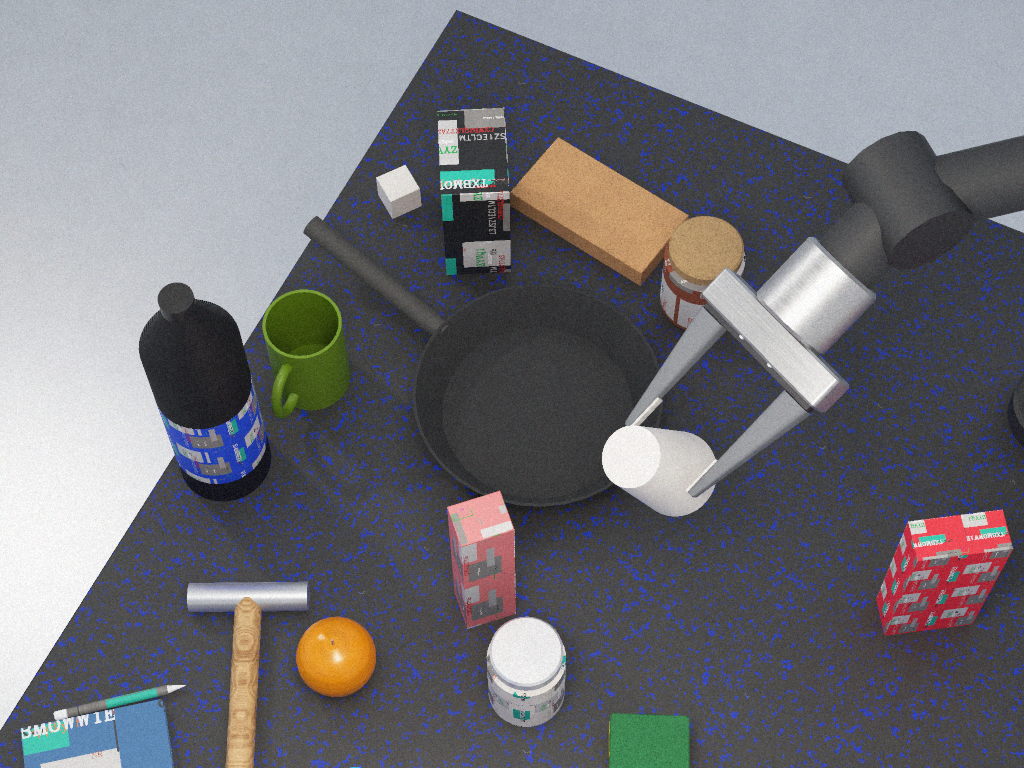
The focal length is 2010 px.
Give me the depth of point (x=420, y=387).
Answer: 193 cm
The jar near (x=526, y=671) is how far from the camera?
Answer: 172 cm
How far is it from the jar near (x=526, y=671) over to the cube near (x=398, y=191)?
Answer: 56 cm
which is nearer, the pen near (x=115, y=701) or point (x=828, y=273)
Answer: point (x=828, y=273)
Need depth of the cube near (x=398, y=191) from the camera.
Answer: 204 cm
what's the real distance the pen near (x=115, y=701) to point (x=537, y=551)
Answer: 41 cm
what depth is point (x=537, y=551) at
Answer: 189 cm
